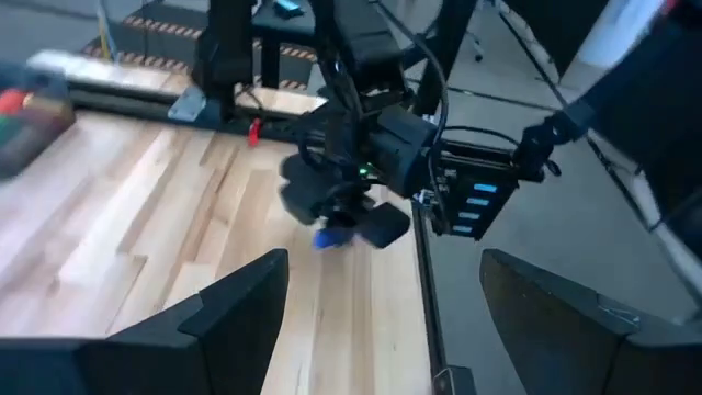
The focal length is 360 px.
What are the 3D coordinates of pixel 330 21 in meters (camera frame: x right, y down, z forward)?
(-0.022, -0.172, 0.339)

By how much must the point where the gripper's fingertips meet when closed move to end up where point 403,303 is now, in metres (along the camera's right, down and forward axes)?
(0.055, 0.117, 0.364)

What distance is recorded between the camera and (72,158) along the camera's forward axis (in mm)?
546

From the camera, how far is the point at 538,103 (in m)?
3.048

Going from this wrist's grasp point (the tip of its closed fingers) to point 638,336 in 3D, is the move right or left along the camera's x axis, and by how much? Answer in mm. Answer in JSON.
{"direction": "right", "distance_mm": 36}

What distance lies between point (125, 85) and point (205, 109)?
193 mm

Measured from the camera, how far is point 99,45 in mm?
2373

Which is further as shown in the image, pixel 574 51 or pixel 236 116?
pixel 574 51

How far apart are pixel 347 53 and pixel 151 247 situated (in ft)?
1.163

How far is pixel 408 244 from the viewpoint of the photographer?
0.549 meters

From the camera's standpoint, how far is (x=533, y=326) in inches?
3.18

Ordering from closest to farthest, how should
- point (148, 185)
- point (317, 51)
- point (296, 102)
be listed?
point (317, 51) → point (148, 185) → point (296, 102)

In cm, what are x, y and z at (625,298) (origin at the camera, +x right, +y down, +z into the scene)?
(133.6, 48.1, 172.8)

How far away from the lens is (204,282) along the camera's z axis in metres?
0.444

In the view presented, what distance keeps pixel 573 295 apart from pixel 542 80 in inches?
156.77

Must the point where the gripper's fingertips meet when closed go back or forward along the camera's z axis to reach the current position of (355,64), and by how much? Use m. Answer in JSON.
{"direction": "forward", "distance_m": 0.214}

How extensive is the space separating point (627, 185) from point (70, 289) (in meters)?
3.046

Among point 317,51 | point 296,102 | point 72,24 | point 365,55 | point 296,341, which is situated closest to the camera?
point 365,55

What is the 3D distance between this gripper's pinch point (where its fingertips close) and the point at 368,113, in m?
0.261

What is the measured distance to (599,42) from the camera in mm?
3294

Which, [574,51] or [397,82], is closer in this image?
[397,82]

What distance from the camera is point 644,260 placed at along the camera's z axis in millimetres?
1946

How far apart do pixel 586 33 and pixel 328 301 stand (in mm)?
3647

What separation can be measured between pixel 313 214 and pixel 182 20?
310.7 cm

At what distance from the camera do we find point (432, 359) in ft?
1.394

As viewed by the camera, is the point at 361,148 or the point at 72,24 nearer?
the point at 361,148

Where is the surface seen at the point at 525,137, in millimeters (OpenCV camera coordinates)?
(331, -122, 681)
